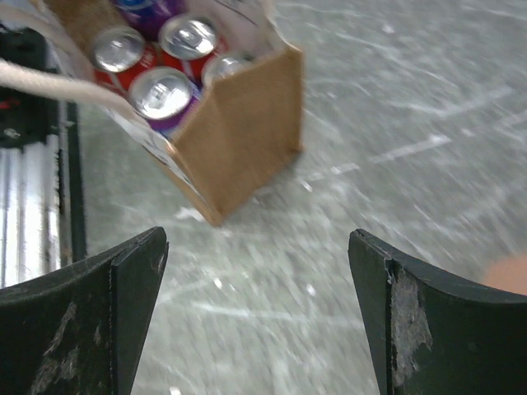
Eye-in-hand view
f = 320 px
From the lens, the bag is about 11.4 in away.
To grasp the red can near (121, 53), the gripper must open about 2.3 in.
